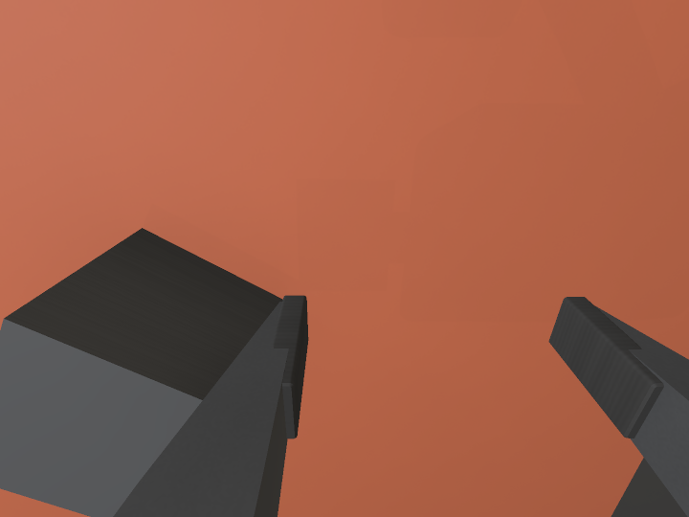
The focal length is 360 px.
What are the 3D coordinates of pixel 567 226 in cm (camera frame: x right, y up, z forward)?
(8.2, 1.2, 13.1)

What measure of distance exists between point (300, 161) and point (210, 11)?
0.048 m

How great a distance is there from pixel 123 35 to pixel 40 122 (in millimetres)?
40

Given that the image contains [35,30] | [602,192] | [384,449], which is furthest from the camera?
[384,449]

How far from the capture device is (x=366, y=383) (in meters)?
0.160

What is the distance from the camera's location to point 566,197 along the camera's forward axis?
0.127 m

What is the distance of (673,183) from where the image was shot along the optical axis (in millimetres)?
125

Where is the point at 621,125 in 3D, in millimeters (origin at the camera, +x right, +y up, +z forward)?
(91, 43, 117)

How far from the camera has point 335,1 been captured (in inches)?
4.03

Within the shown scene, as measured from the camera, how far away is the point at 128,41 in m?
0.106

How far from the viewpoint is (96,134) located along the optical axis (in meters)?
0.116

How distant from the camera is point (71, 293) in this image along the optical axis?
0.296 ft

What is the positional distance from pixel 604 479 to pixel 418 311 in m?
0.150

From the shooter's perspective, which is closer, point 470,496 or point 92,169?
point 92,169

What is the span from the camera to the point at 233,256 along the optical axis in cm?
13.4

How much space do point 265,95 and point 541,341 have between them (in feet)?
0.474
